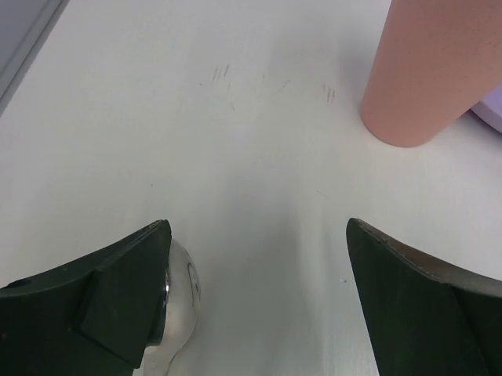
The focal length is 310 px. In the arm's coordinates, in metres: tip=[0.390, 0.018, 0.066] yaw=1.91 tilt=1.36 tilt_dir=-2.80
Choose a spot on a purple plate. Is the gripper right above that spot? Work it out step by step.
Purple plate: pixel (489, 109)
Where the gripper would land: (256, 254)
Error right in the picture: about 0.161 m
Error up in the picture: about 0.097 m
Picture right, in the arm's axes = (cos(yaw), sin(yaw)) = (cos(1.91), sin(1.91)) = (-0.333, 0.943)
Picture up, in the arm's axes = (-sin(yaw), cos(yaw)) = (-0.943, -0.333)
Move = error right * picture right + error up * picture up = 0.161 * (-0.333, 0.943) + 0.097 * (-0.943, -0.333) = (-0.145, 0.120) m
Target = tip + move = (0.390, 0.018) + (-0.145, 0.120) = (0.245, 0.138) m
Length of the move = sqrt((-0.145)^2 + 0.120^2) = 0.188 m
Lined up (within 0.02 m)? 0.188 >= 0.02, so no
